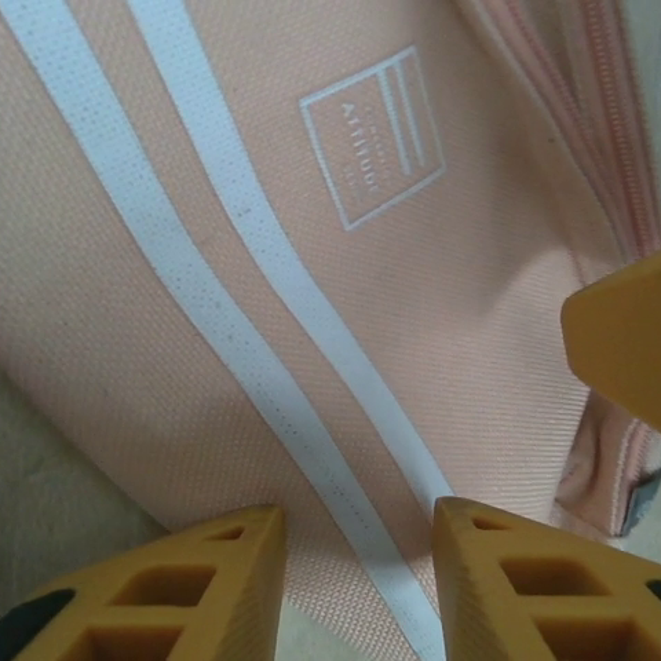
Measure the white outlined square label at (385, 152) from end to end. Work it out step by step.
Real size ≈ 2.3 cm
Edge pixels: (354, 75), (404, 199)
Apparent size = √((404 − 354)² + (199 − 75)²) = 134 px
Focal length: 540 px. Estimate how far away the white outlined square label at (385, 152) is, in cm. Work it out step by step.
Depth = focal length × real size / apparent size = 540 × 2.3 / 134 = 9.3 cm
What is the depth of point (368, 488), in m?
0.105
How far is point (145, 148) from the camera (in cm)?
7.7
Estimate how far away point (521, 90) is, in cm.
12.0
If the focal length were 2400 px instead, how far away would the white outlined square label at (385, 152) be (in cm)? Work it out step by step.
Depth = focal length × real size / apparent size = 2400 × 2.3 / 134 = 41.2 cm
